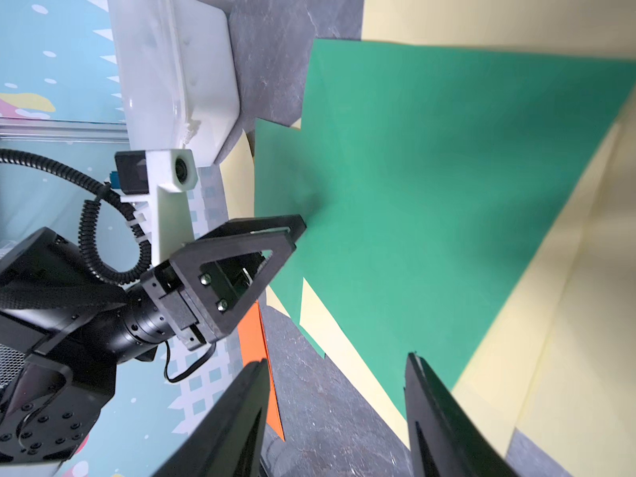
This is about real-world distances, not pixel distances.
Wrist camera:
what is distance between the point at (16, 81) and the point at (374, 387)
Close to 73.6 cm.

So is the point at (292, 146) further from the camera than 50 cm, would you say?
No.

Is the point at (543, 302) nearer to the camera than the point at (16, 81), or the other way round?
the point at (543, 302)

